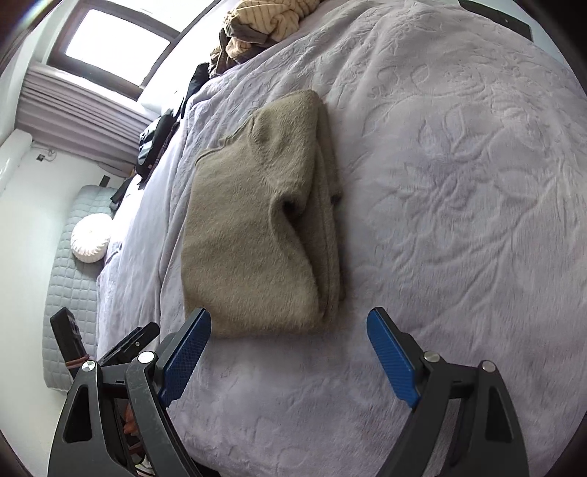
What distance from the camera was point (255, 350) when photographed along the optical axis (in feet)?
0.606

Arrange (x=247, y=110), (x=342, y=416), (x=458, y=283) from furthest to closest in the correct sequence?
(x=247, y=110)
(x=342, y=416)
(x=458, y=283)

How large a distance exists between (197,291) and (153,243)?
393mm

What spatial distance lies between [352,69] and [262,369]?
0.323 metres

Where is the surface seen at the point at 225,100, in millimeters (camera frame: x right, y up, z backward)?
(-141, 329, -403)

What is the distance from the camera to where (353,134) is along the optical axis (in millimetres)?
180

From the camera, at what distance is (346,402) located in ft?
0.380

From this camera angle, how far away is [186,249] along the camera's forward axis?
10.09 inches

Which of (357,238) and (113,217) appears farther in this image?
(113,217)

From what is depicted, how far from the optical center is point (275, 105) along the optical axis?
0.232 metres

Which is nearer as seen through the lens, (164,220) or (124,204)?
(164,220)

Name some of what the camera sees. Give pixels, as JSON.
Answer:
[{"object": "grey quilted mat", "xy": [68, 294]}, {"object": "round white cushion", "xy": [91, 237]}]

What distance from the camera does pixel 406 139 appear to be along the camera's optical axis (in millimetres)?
138

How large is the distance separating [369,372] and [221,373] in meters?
0.168

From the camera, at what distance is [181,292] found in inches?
13.47

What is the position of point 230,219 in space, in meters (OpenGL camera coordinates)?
(-0.059, 0.031, -0.221)

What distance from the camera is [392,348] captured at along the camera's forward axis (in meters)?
0.081

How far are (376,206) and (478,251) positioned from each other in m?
0.077
